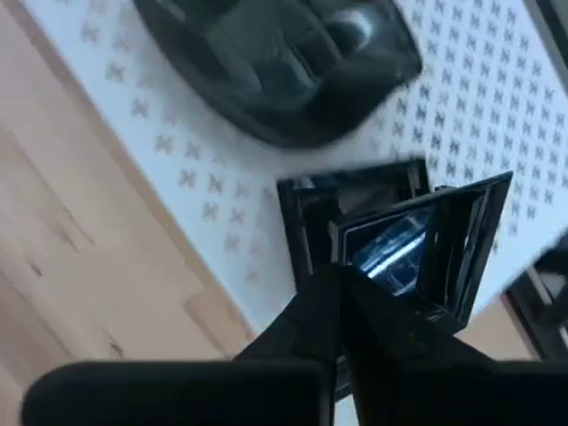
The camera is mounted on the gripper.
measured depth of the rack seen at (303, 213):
6.0 inches
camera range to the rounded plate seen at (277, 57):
6.3 inches
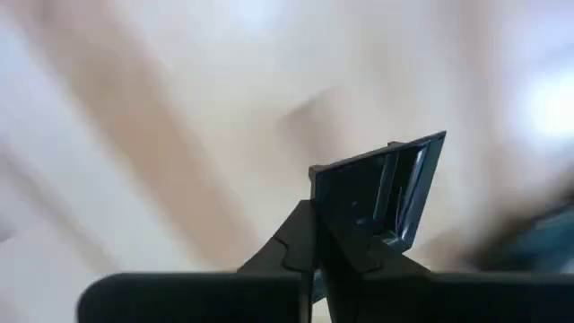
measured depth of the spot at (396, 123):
7.4 inches
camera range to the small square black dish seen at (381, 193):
4.4 inches
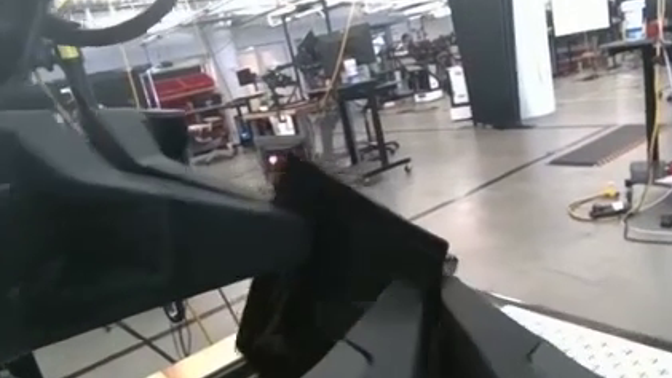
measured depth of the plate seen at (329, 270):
5.3 inches
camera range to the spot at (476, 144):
212.0 inches
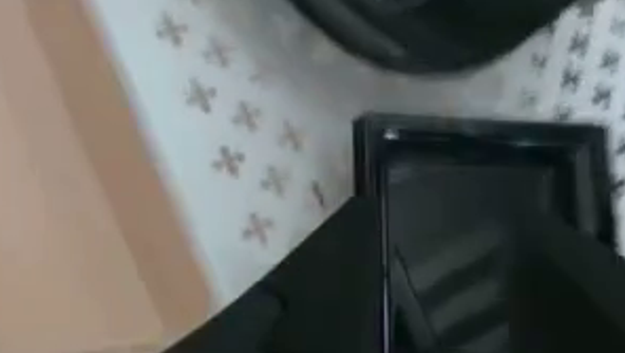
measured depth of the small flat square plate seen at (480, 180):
6.0 inches
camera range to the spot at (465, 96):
6.9 inches
